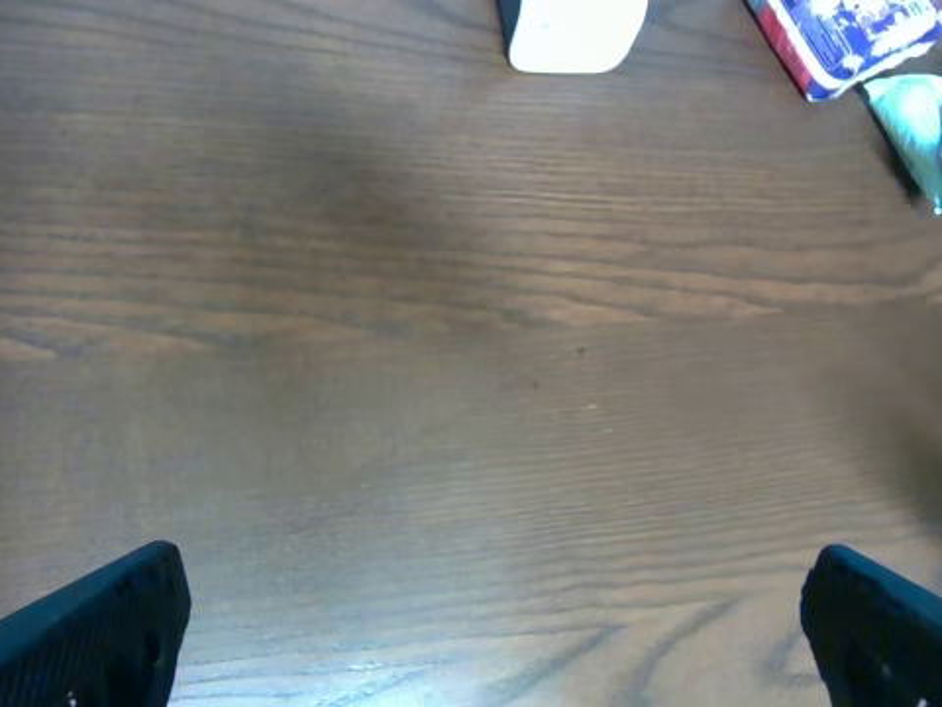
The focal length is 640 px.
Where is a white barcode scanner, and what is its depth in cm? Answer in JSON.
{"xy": [568, 36], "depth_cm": 42.1}
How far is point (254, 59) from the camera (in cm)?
39.5
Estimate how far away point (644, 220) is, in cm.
44.2
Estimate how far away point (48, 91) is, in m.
0.357
